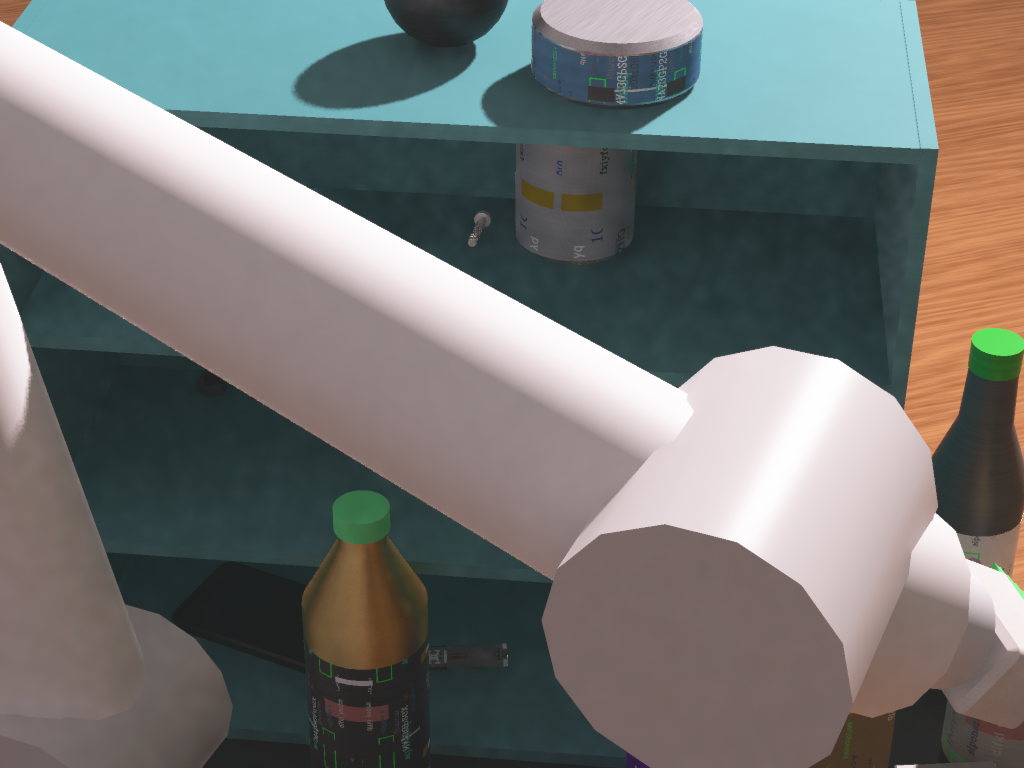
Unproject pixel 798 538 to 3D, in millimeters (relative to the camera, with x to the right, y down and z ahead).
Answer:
(88, 47, 642)

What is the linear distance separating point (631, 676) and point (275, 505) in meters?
0.554

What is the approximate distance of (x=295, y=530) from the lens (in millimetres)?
1180

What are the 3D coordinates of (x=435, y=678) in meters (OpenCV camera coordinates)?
(-0.047, 0.180, 1.278)

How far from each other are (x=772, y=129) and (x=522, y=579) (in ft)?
0.984

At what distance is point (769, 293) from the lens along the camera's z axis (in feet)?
3.744

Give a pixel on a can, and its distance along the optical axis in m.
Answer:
(616,51), 1.004 m

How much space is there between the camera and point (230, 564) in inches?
53.44

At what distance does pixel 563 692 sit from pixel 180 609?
250 mm

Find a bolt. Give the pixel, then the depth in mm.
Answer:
(481, 223), 1190 mm

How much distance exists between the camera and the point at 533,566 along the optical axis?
0.727 metres

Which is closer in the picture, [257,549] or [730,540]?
[730,540]

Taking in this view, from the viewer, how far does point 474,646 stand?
128.2 centimetres

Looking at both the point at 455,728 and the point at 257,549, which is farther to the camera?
the point at 455,728

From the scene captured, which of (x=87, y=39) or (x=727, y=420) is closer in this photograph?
(x=727, y=420)

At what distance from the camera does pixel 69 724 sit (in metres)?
1.039

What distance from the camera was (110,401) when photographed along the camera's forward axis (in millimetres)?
1289

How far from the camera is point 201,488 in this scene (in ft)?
3.981

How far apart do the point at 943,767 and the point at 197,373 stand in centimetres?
51.4
